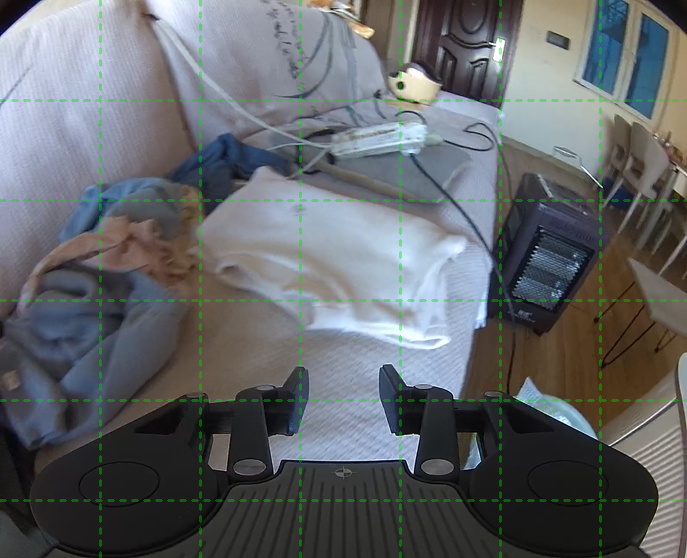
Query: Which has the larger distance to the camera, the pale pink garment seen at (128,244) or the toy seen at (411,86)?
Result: toy
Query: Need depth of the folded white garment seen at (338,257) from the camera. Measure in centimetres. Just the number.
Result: 37.7
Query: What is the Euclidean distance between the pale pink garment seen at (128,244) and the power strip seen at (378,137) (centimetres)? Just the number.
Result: 44.6
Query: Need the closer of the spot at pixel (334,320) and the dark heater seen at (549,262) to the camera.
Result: spot at pixel (334,320)
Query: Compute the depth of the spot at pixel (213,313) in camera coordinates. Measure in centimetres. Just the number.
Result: 34.8
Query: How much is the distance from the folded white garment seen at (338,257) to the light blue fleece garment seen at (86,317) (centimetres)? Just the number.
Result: 30.5
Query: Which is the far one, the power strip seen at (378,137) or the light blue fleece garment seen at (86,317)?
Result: power strip
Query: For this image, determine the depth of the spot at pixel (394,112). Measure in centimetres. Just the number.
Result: 108.4
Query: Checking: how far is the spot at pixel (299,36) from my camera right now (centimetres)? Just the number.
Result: 81.1
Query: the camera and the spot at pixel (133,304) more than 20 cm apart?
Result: yes
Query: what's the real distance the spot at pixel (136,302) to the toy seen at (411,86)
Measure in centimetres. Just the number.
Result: 148.2
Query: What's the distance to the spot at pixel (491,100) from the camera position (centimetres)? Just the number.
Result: 257.2
